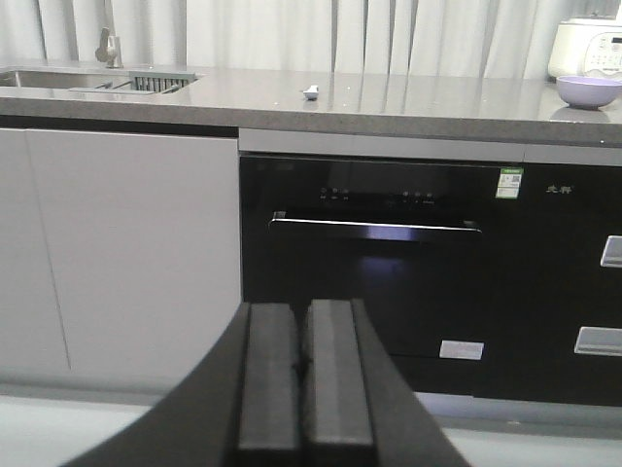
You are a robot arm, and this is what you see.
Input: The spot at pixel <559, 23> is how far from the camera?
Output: About 1404 mm.
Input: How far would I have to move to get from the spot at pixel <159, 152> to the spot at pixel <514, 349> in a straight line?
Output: About 939 mm.
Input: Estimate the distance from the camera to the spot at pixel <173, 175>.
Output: About 1041 mm.
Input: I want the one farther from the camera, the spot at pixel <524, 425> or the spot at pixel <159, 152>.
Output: The spot at pixel <524, 425>.
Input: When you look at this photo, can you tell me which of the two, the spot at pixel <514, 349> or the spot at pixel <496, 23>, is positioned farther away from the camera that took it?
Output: The spot at pixel <496, 23>.
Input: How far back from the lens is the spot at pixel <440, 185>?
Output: About 1000 mm.
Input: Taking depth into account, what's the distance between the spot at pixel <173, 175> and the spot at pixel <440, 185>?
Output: About 568 mm.
